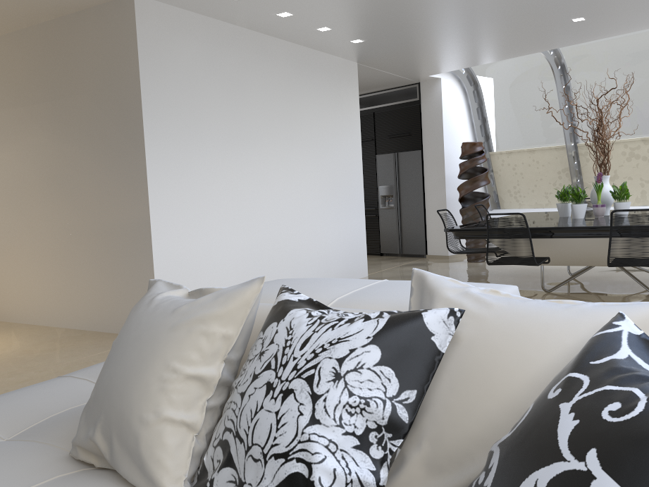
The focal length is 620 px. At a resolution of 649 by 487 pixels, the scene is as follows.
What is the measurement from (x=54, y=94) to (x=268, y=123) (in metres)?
2.11

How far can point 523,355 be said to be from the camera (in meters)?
1.19

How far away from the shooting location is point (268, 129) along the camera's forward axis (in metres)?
6.72

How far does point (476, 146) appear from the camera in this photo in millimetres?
9306

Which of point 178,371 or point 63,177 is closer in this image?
point 178,371

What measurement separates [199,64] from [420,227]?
558 centimetres

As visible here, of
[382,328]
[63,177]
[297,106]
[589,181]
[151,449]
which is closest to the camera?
[382,328]

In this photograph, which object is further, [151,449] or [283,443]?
[151,449]

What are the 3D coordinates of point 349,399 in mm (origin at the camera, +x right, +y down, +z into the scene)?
(48, 303, 1214)

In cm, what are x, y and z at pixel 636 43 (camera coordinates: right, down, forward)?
(427, -274, 848)

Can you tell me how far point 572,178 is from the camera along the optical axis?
31.6 feet

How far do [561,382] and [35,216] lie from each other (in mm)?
6138

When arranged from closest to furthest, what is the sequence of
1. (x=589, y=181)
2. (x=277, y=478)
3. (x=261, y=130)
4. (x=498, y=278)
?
1. (x=277, y=478)
2. (x=261, y=130)
3. (x=498, y=278)
4. (x=589, y=181)

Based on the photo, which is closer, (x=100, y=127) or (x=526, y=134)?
(x=100, y=127)

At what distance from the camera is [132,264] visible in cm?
550

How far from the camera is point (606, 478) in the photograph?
75cm

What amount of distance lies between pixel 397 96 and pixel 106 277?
741cm

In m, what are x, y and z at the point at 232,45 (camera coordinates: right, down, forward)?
(-0.92, -1.98, 6.23)

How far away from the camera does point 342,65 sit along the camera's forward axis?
805 cm

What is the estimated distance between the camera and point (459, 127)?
10.3m

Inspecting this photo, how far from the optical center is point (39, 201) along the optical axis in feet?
20.1

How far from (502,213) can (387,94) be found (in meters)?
6.52

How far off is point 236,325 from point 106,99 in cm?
454
